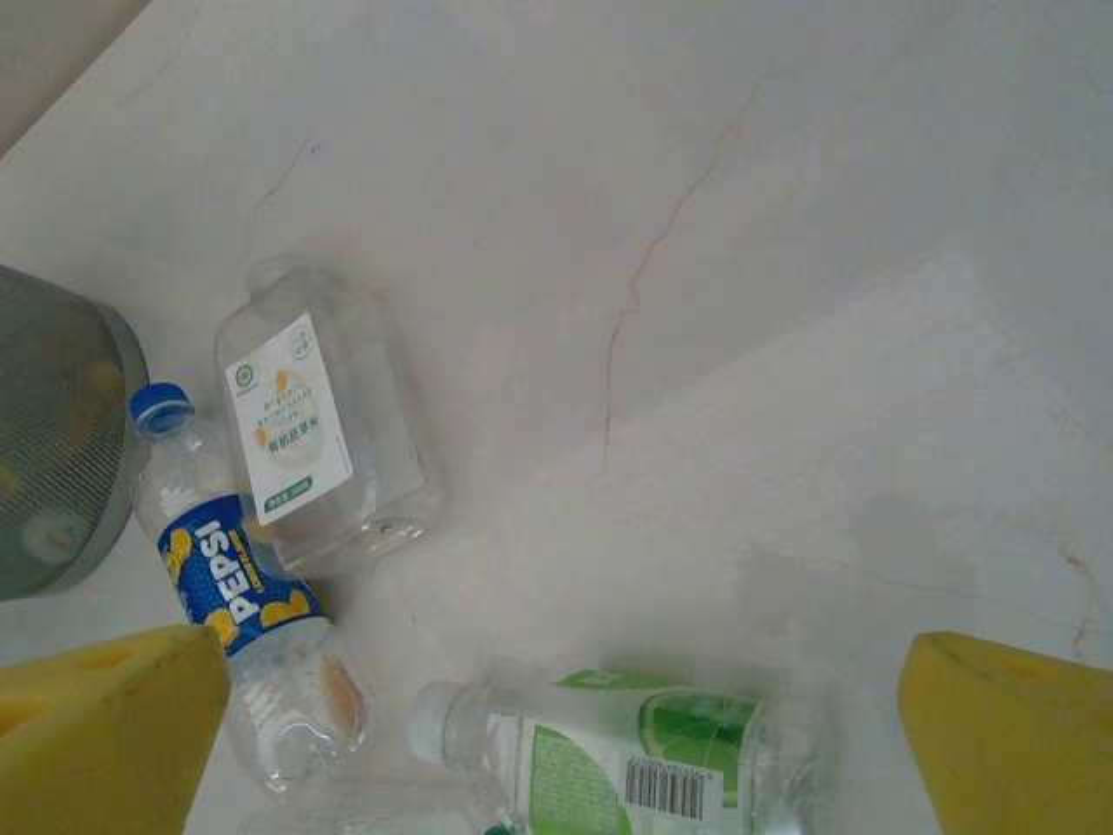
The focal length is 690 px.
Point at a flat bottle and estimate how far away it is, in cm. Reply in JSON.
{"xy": [313, 427], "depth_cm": 31.3}
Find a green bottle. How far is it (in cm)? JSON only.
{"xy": [626, 748], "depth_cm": 22.7}
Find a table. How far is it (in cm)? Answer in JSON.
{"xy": [783, 261], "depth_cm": 28.3}
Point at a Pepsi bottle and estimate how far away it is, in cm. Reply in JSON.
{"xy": [244, 601], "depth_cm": 31.5}
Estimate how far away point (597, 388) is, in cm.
31.1
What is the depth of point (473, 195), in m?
0.357
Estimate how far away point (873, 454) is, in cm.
25.8
